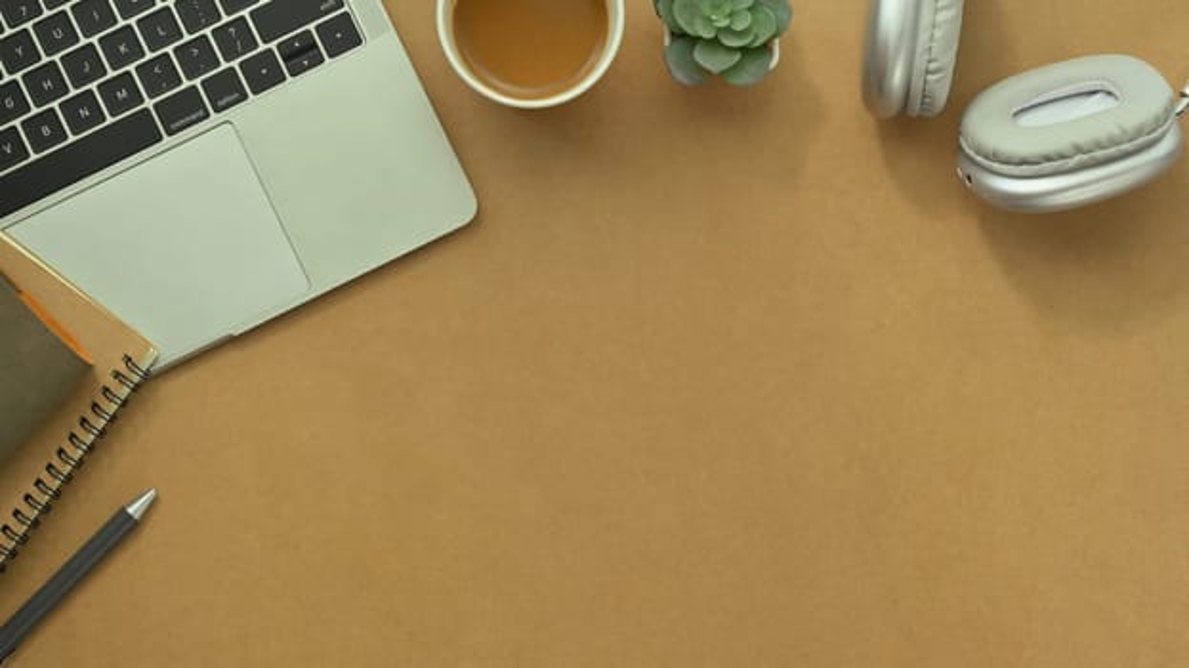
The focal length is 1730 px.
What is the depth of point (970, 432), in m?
0.793
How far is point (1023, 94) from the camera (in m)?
0.750
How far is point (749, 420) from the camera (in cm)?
79.5
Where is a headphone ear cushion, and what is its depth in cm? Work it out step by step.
Position in the image: (1073, 126)
Opposite edges: (960, 140), (1174, 96)
Apparent size = sqrt((1174 - 960)^2 + (140 - 96)^2) = 218 px
True size: about 9.2 cm
Depth = focal length * true size / apparent size = 1730 * 9.2 / 218 = 73.0 cm
